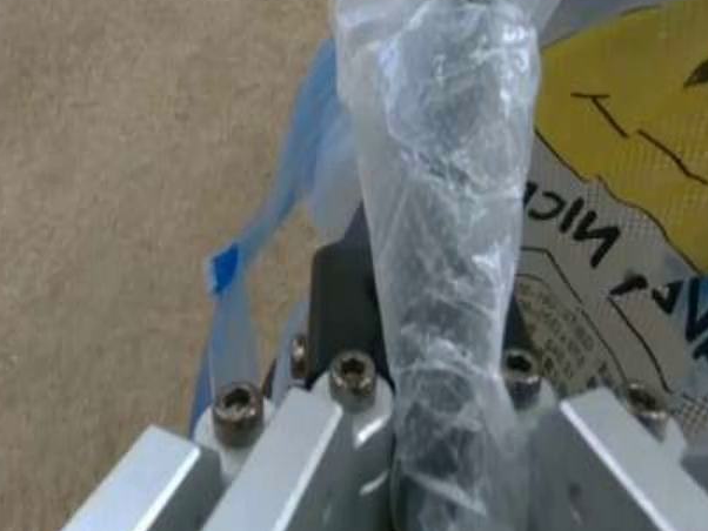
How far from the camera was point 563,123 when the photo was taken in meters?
0.214

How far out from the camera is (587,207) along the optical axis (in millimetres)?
241

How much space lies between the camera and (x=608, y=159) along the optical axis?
8.66 inches

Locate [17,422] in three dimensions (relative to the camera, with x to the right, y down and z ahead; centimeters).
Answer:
(-21.8, 7.6, 36.7)

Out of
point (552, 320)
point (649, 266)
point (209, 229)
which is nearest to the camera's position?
point (649, 266)

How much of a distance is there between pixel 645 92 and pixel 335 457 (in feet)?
0.535

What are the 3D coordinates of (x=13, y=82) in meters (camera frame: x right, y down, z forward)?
(-0.276, -0.111, 0.453)

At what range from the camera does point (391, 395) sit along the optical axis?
3.92 inches

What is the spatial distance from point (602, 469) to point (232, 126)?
43.4cm

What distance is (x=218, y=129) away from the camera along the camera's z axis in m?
0.473

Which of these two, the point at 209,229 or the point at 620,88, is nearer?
the point at 620,88

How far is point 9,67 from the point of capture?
1.503 feet

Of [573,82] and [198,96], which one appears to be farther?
[198,96]

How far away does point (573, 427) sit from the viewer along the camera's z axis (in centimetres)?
8.5

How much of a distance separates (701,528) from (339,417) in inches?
1.88

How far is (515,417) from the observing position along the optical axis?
9.6 cm

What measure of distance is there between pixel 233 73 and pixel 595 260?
0.344m

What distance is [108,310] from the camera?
404mm

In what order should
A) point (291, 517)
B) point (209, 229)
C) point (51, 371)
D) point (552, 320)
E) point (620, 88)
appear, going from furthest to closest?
point (209, 229) > point (51, 371) > point (552, 320) > point (620, 88) > point (291, 517)

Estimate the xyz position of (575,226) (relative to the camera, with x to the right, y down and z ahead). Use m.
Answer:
(0.097, -0.013, 0.250)

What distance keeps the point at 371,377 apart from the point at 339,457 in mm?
13

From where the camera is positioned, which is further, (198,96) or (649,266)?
(198,96)

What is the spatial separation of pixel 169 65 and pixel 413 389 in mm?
450
